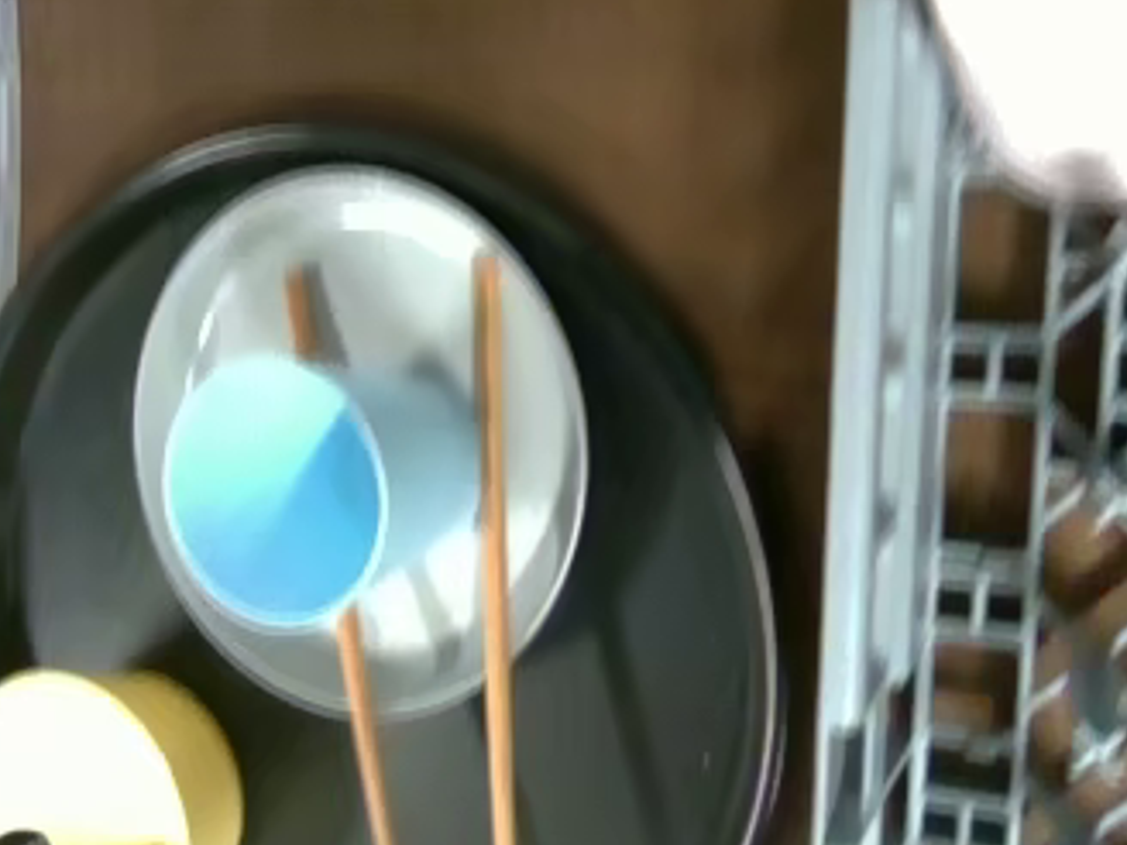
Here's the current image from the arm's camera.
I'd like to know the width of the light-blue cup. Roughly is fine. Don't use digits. ten centimetres
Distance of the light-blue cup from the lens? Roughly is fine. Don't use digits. thirty-two centimetres
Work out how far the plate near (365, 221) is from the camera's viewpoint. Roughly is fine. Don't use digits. thirty-nine centimetres
